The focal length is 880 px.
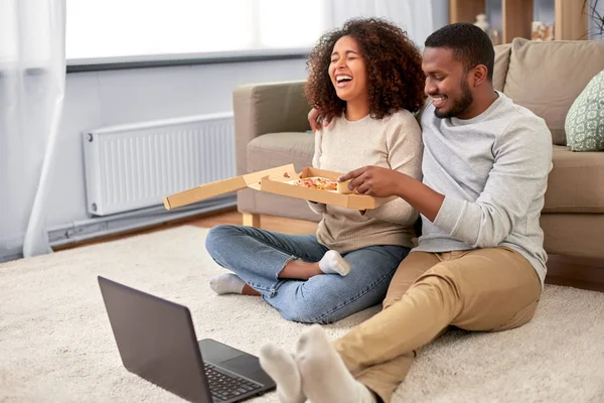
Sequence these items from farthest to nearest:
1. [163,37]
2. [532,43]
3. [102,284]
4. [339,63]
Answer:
[163,37] → [532,43] → [339,63] → [102,284]

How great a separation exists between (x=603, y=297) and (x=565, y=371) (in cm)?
57

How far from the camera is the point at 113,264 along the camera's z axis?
9.42 ft

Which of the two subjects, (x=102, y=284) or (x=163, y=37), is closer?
(x=102, y=284)

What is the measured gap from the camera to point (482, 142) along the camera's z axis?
2.02 m

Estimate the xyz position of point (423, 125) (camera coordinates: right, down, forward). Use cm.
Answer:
(30, -19, 219)

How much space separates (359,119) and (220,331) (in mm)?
639

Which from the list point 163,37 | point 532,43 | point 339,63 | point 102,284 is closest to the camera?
point 102,284

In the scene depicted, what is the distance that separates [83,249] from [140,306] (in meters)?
1.52

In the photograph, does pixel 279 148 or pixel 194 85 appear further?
pixel 194 85

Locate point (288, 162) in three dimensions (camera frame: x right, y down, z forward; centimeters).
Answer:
(-5, -13, 296)

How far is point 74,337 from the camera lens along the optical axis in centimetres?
214

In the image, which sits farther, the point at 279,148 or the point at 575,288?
the point at 279,148

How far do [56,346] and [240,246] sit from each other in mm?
517

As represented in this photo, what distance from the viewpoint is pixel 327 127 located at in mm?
2312

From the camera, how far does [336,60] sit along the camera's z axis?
87.6 inches

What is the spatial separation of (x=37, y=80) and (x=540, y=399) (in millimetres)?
2098

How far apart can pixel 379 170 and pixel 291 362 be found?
577 mm

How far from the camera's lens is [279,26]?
409 centimetres

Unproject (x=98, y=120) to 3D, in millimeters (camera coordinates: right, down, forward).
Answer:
(-784, -312, 3387)

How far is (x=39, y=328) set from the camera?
7.29 feet

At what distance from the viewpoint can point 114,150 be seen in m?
3.36

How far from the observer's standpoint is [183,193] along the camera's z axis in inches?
81.3
